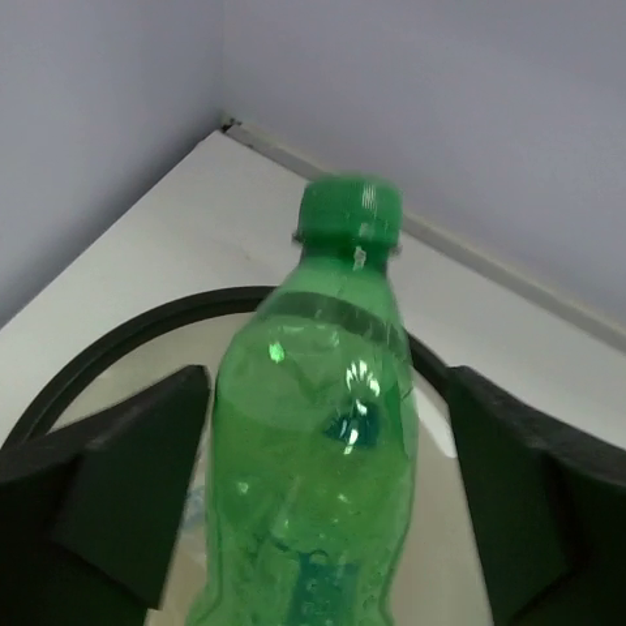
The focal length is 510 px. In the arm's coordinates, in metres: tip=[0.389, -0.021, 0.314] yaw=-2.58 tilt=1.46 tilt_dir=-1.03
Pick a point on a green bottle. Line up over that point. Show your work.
Green bottle: pixel (312, 470)
Where the gripper would land: (324, 375)
Error right in the image ≈ -0.003 m
Error up in the image ≈ -0.030 m
Image right, in the arm's axes = (cos(yaw), sin(yaw)) = (cos(-2.58), sin(-2.58)) = (-0.846, -0.533)
Image up, in the arm's axes = (-sin(yaw), cos(yaw)) = (0.533, -0.846)
Move = error right * image right + error up * image up = -0.003 * (-0.846, -0.533) + (-0.030) * (0.533, -0.846) = (-0.013, 0.027) m
New position = tip + move = (0.389, -0.021) + (-0.013, 0.027) = (0.376, 0.006) m
Length of the move = sqrt((-0.013)^2 + 0.027^2) = 0.030 m
Lined up before the move (within 0.02 m)? 0.030 >= 0.02, so no
